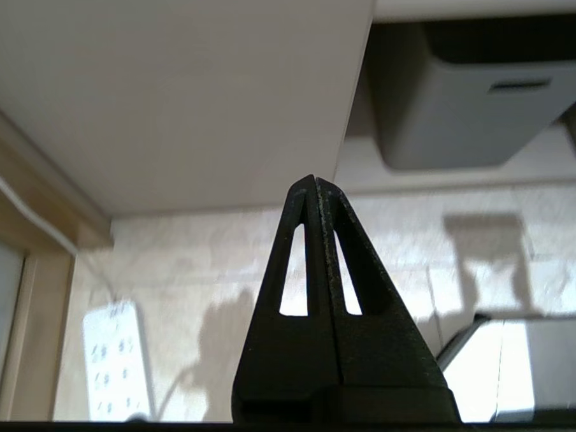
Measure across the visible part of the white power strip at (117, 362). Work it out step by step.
Actual size ~ 10.0 cm
Edge pixels: (86, 365), (143, 360)
Apparent size = sqrt((143 - 86)**2 + (365 - 360)**2) = 57 px
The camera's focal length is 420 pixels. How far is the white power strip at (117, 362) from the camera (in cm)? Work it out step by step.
Distance = focal length * actual size / apparent size = 420 * 10.0 / 57 = 73.7 cm
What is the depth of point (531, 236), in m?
0.790
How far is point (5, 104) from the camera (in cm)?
47.0
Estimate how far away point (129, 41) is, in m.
0.400
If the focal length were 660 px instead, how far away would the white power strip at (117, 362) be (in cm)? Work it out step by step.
Distance = focal length * actual size / apparent size = 660 * 10.0 / 57 = 115.8 cm
